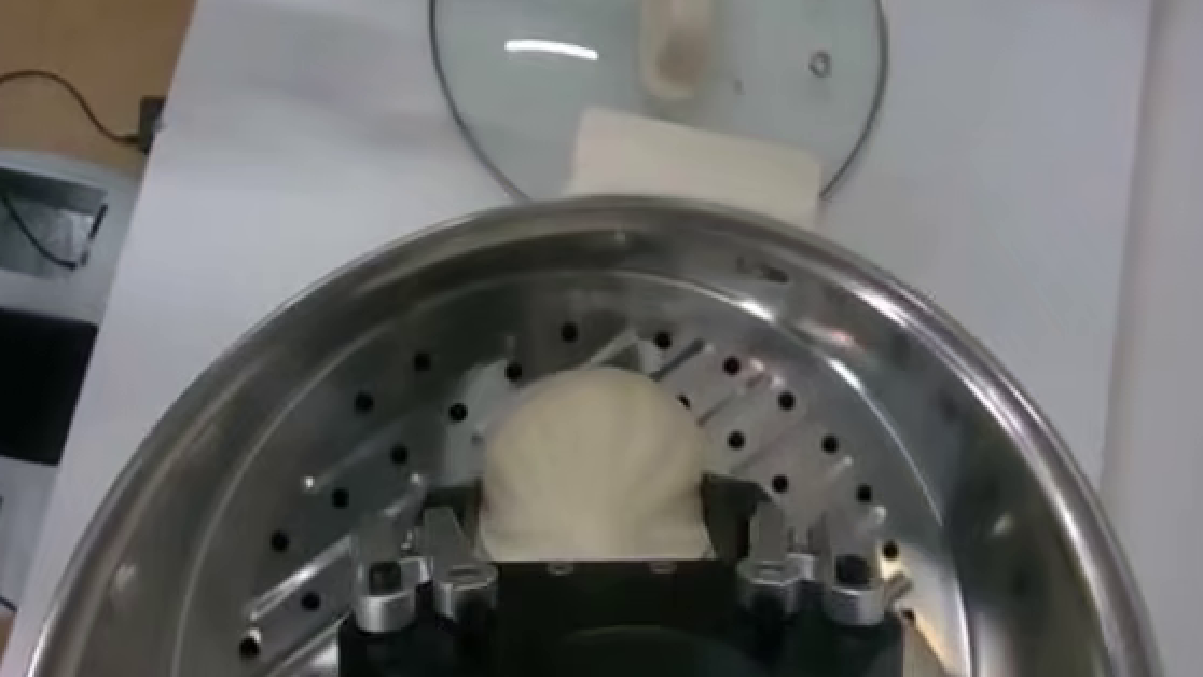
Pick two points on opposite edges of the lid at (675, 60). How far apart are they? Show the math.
True size ≈ 27.5 cm
Edges: (436, 60), (885, 60)
Size in pixels = 885 − 436 = 449 px
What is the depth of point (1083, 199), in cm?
44.9
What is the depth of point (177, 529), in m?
0.22
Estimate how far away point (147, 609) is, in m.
0.21
